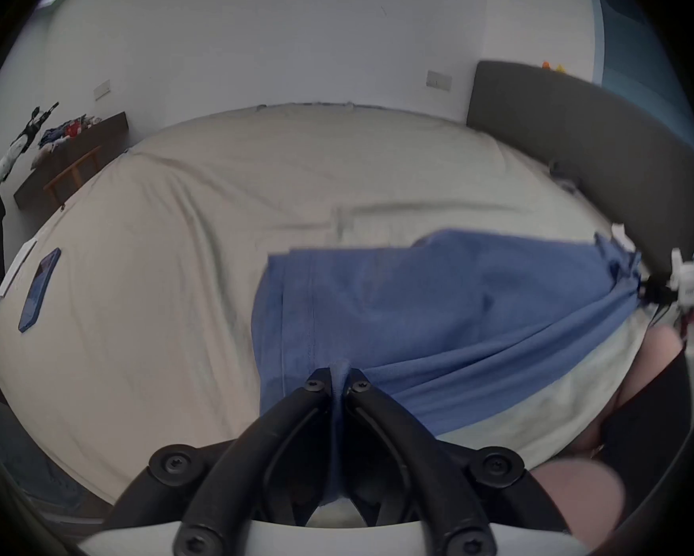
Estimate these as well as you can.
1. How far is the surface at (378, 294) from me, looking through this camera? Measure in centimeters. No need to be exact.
16 cm
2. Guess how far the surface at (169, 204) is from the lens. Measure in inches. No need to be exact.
10 in
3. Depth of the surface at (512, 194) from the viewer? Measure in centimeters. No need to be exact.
35 cm
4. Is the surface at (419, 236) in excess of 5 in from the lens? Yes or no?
yes
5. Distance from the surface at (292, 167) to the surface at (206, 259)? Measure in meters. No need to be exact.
0.22 m
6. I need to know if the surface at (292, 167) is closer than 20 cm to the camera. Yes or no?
no
